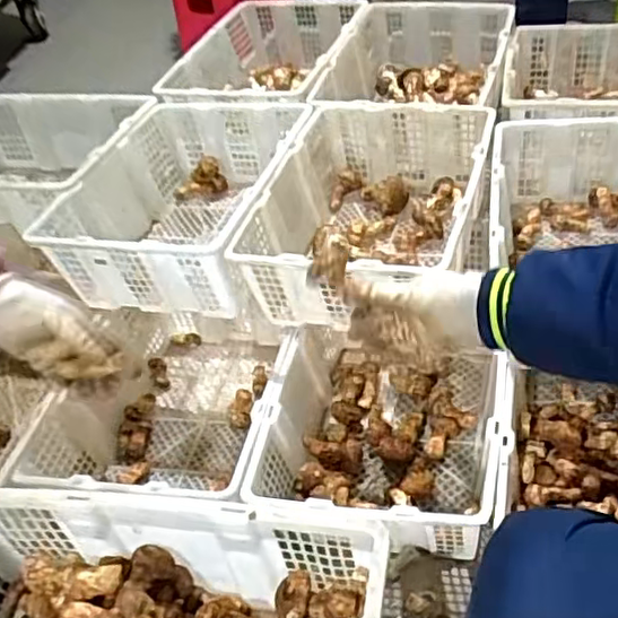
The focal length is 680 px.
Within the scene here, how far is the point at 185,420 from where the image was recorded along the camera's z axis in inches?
50.15

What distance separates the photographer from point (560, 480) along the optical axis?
93.2 cm

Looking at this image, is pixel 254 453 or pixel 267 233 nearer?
pixel 254 453

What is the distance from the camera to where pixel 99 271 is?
118.9cm

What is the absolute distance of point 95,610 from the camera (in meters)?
0.670

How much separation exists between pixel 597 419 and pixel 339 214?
2.061 feet

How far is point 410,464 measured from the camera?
110.9 cm

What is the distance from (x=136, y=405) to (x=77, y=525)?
59.3 centimetres

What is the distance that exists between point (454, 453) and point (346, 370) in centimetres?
25.8

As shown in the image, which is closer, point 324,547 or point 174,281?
point 324,547

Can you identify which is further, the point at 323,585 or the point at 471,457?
the point at 471,457

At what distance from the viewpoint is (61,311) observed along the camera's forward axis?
770mm

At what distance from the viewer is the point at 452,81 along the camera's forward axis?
1582mm

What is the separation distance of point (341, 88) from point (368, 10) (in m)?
0.313

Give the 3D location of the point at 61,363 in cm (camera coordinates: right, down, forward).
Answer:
(-26.1, 6.1, 78.2)

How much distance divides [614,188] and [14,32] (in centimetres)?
210.5

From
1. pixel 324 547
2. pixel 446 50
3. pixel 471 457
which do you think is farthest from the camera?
pixel 446 50

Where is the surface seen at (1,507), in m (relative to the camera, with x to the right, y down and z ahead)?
(-0.306, 0.204, 0.734)

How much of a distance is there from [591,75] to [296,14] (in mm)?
747

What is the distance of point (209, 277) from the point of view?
1.113 m

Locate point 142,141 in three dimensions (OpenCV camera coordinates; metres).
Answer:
(-0.311, -0.321, 1.415)

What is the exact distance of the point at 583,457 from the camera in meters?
0.978

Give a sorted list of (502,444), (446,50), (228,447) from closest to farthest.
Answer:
(502,444) → (228,447) → (446,50)
